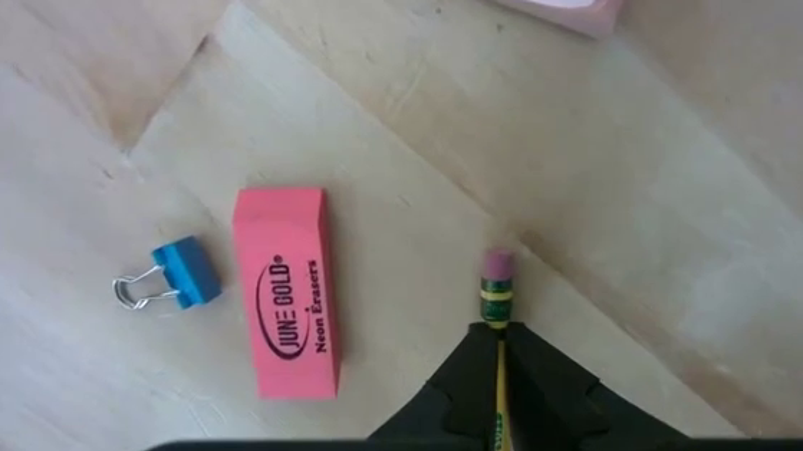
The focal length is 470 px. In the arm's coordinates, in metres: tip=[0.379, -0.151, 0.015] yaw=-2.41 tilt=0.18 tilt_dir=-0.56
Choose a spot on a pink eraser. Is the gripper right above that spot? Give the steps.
Pink eraser: pixel (288, 310)
Going straight down, the gripper lands at: (499, 343)
Error right in the image: about -0.047 m
Error up in the image: about 0.009 m
Image right, in the arm's axes = (cos(yaw), sin(yaw)) = (cos(-2.41), sin(-2.41)) = (-0.744, -0.668)
Image up, in the arm's axes = (-sin(yaw), cos(yaw)) = (0.668, -0.744)
Move = error right * image right + error up * image up = -0.047 * (-0.744, -0.668) + 0.009 * (0.668, -0.744) = (0.041, 0.025) m
Target = tip + move = (0.379, -0.151) + (0.041, 0.025) = (0.420, -0.126) m
Length of the move = sqrt(0.041^2 + 0.025^2) = 0.048 m
Lined up (within 0.02 m)? 0.048 >= 0.02, so no
